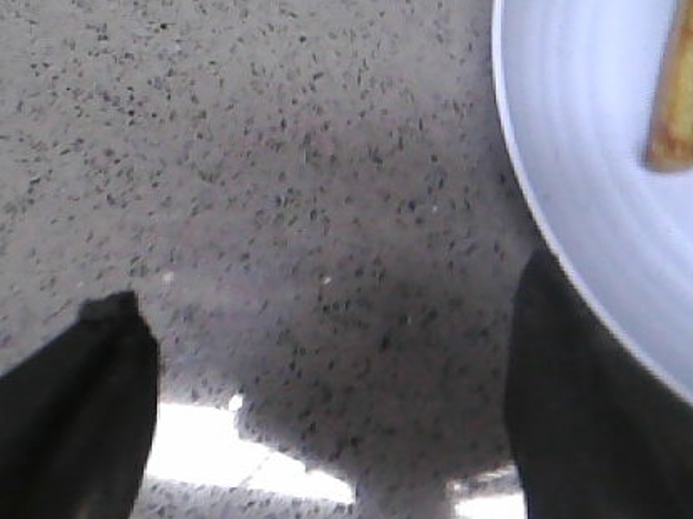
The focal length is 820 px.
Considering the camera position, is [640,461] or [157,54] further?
[157,54]

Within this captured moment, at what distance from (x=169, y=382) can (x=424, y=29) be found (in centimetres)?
13.4

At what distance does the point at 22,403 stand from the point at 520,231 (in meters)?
0.182

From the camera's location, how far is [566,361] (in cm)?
10.2

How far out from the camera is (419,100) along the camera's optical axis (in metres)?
0.252

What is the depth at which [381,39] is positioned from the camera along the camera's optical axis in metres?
0.255

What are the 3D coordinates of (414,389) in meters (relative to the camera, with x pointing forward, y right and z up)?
(0.242, 0.020, -0.037)

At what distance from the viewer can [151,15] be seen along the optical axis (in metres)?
0.261

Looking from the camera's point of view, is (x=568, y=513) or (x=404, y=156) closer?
(x=568, y=513)

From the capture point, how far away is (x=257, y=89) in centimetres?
25.6

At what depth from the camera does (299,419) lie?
0.799 feet

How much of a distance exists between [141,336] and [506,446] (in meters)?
0.153

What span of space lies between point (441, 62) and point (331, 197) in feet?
0.181

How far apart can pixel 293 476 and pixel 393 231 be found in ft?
0.249

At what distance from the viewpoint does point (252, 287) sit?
0.816 feet

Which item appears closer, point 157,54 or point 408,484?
point 408,484

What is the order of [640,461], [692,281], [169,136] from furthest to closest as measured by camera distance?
[169,136]
[692,281]
[640,461]

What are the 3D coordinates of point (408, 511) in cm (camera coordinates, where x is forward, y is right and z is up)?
(23.9, 1.7, -7.0)

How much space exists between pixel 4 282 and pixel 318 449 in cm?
10.8

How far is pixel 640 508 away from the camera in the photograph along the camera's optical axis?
83 mm

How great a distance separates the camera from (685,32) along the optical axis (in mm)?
223

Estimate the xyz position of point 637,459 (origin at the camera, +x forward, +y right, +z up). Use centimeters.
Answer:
(8.4, 2.9, -2.0)

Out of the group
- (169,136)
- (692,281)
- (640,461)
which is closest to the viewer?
(640,461)
